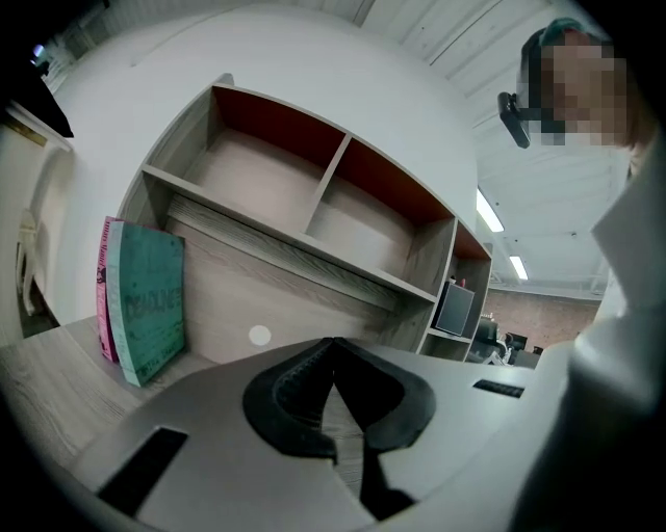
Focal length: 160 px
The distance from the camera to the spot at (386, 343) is 37 cm.
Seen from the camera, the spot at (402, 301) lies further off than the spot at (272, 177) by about 6 cm.
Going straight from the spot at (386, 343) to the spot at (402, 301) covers 12 cm.
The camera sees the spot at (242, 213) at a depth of 19 cm.
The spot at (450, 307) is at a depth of 32 cm.
